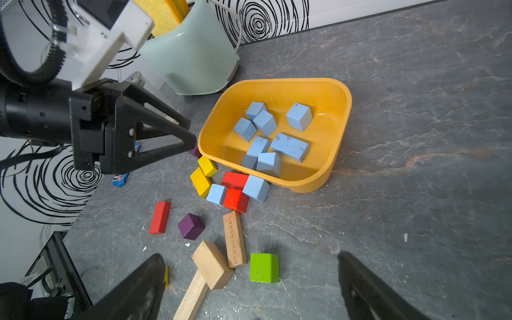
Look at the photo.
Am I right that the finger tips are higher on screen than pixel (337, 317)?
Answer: Yes
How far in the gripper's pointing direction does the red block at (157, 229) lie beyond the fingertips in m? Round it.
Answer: 0.20 m
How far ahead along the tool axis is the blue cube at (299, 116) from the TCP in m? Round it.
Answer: 0.23 m
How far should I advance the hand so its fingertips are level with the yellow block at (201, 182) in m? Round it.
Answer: 0.24 m
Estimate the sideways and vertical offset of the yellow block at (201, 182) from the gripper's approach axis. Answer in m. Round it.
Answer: Left by 0.10 m and down by 0.11 m
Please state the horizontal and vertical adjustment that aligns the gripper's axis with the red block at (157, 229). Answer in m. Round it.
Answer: Left by 0.19 m and down by 0.19 m
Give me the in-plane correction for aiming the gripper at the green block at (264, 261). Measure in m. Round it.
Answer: Right by 0.02 m and down by 0.12 m
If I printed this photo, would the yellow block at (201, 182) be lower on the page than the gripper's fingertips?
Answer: No
